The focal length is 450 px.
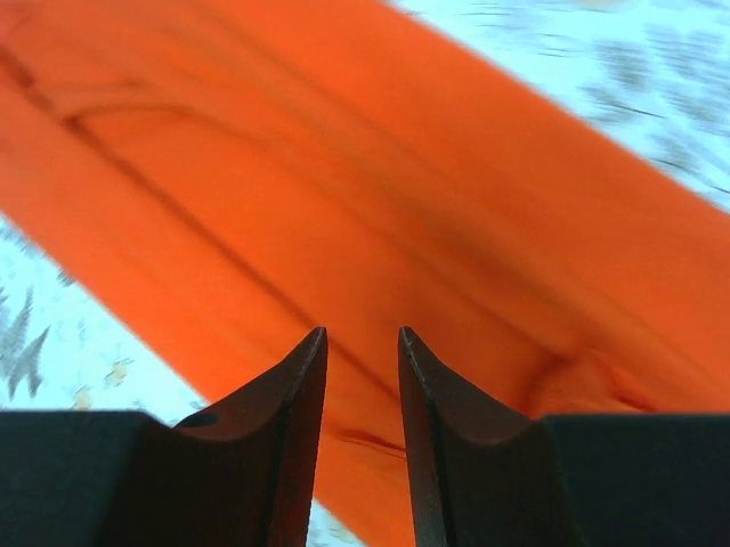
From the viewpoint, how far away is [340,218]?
21.1 cm

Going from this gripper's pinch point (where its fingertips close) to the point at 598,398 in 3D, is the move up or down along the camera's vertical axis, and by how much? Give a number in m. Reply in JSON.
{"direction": "down", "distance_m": 0.031}

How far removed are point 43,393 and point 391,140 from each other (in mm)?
267

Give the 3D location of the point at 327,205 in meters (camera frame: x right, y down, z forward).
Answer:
(-0.018, -0.034, 0.212)

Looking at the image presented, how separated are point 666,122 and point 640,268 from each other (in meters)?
0.059

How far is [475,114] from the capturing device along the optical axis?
187mm

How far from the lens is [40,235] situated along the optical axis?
0.862 feet

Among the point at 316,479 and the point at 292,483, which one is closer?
the point at 292,483

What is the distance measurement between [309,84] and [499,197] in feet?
0.323

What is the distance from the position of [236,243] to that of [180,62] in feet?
0.314

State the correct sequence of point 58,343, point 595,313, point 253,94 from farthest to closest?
point 58,343, point 253,94, point 595,313

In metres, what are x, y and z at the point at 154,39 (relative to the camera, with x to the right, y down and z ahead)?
(-0.108, -0.122, 0.227)

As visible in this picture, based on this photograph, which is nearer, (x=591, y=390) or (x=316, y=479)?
(x=591, y=390)

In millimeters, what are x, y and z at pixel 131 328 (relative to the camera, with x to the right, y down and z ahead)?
(-132, 28, 252)

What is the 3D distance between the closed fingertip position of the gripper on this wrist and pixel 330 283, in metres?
0.069

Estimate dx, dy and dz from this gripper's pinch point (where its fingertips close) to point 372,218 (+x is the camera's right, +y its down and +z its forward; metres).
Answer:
(0.005, -0.047, 0.057)

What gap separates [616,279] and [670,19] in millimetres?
103

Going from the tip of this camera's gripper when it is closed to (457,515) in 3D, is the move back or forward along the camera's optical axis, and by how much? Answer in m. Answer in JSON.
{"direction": "back", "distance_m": 0.089}

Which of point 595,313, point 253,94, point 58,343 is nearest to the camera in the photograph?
point 595,313

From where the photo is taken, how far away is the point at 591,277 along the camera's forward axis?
17.9 cm

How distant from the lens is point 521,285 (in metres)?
0.188

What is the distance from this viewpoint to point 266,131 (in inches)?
8.49

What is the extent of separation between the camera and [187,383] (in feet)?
0.808

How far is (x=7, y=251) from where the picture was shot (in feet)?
0.911

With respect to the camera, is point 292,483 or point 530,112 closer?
point 292,483

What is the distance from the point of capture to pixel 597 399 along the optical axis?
0.185 m

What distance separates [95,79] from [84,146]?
0.120ft
